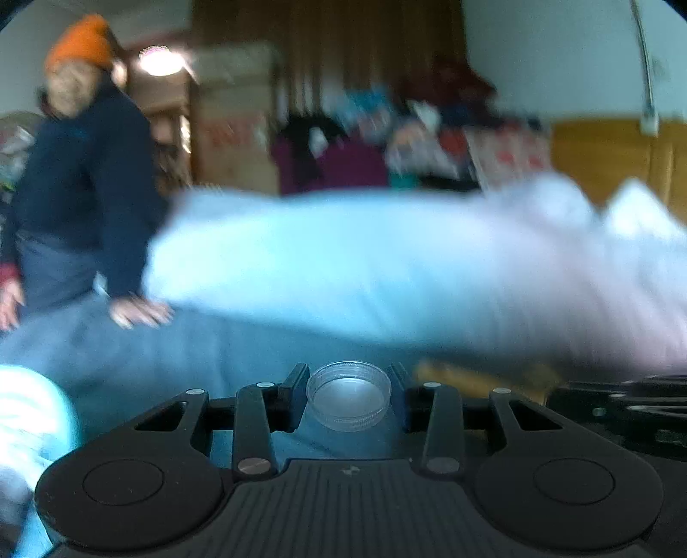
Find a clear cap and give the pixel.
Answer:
(349,394)

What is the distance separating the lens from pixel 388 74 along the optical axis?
1.860 meters

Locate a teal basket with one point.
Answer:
(29,411)

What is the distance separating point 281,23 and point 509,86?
158.0cm

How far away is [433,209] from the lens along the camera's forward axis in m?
0.488

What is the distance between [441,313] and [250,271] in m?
0.315

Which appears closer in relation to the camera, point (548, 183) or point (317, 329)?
point (317, 329)

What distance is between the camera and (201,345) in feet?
1.490

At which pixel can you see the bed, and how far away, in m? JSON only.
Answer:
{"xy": [215, 344], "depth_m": 0.459}

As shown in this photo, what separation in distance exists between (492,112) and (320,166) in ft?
3.306

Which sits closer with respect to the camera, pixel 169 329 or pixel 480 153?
pixel 169 329

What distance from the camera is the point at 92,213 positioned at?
61.7cm

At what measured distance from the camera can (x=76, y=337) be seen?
46.9 cm

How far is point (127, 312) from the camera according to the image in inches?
21.99

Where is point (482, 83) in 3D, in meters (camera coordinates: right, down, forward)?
(0.809, -1.251, 1.557)

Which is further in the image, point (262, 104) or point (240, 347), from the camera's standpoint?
point (262, 104)

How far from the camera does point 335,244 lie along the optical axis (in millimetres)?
494

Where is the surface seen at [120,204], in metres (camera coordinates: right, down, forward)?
(-0.551, -0.200, 0.606)

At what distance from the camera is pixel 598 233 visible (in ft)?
1.640

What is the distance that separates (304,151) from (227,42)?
3.829 feet
